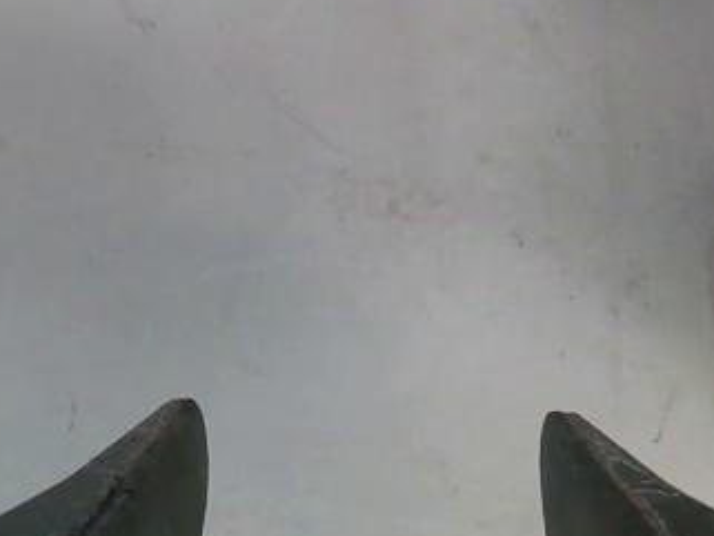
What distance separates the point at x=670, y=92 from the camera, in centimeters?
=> 24.0 centimeters
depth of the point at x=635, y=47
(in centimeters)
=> 23.9 centimeters
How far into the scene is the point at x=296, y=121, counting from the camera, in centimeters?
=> 21.4 centimeters
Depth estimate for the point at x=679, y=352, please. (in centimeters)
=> 22.8 centimeters
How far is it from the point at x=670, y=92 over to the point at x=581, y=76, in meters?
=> 0.025 meters
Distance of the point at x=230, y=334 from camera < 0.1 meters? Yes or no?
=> no
